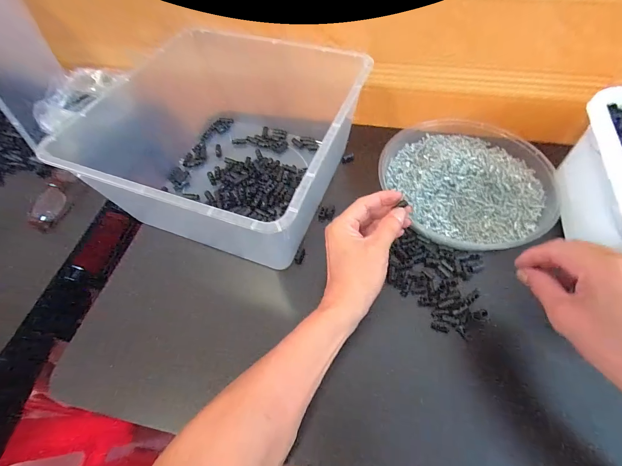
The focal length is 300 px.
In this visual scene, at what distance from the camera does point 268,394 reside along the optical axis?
26.0 centimetres

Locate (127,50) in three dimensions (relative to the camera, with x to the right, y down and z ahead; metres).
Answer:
(-0.331, -0.330, 0.544)

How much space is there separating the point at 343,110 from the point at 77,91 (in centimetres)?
50.2

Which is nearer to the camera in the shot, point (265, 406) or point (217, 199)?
point (265, 406)

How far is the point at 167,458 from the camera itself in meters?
0.237

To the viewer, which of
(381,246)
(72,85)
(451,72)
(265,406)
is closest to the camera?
(265,406)

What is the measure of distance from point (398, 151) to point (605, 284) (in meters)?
0.326

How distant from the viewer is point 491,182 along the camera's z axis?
0.409m

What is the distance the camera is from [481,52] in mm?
437

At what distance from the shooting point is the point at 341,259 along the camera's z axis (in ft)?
0.991

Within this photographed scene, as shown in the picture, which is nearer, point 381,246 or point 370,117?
point 381,246

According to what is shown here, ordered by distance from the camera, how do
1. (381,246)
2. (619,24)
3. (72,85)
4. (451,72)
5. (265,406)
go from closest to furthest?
(265,406) → (381,246) → (619,24) → (451,72) → (72,85)

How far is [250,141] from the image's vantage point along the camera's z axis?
1.725 feet

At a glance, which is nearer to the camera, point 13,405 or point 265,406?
point 265,406

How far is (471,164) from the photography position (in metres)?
0.414

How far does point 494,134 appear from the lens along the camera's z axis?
1.534ft

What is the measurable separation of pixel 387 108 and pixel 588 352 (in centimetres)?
42.6

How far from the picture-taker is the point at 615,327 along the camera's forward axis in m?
0.213

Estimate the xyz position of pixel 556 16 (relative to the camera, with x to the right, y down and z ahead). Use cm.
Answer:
(30.3, -26.8, 37.2)

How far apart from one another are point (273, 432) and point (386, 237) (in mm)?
205

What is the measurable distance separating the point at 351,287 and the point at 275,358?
0.317ft

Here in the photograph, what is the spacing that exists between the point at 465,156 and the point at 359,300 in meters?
0.275

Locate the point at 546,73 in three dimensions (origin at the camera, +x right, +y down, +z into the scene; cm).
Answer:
(33.4, -22.7, 42.9)
